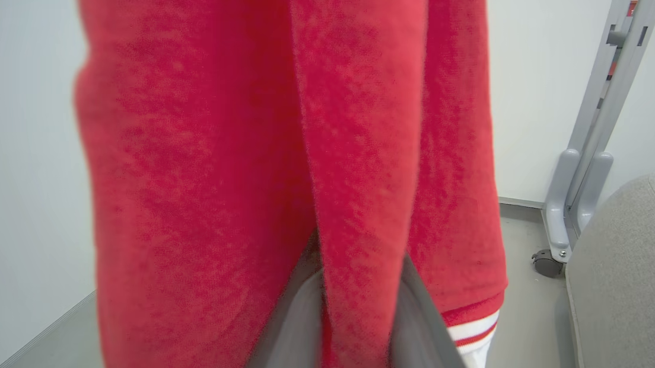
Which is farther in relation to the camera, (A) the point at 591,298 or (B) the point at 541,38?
(B) the point at 541,38

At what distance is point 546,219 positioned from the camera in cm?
69.4

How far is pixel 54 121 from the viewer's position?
1.811 ft

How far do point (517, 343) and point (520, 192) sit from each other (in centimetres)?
39.3

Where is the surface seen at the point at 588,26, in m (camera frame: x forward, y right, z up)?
(0.530, 0.510, 0.310)

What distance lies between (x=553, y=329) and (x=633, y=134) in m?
0.450

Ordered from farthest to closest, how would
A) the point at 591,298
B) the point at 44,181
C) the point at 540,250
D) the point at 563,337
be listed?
the point at 540,250
the point at 44,181
the point at 563,337
the point at 591,298

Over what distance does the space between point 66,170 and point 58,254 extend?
16.8 centimetres

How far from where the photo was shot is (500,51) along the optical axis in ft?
2.024

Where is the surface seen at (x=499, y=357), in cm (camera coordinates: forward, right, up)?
(49.1, 31.0, -31.2)

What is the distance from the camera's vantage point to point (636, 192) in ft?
1.217

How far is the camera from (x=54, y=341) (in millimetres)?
652

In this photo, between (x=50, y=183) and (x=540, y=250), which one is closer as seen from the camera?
(x=50, y=183)

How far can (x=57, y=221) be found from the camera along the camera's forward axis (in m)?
0.577

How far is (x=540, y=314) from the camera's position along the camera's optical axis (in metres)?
0.546

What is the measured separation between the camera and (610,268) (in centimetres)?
34.6

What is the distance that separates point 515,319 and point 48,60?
1.005 m

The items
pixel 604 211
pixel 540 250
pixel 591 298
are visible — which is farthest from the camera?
pixel 540 250

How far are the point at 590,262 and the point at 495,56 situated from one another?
0.456 metres

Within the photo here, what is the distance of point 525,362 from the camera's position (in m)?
0.475

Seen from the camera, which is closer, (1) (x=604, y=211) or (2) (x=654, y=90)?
(1) (x=604, y=211)

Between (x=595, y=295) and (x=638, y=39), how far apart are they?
505mm

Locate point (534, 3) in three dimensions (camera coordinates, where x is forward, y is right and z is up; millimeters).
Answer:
(553, 411, 360)
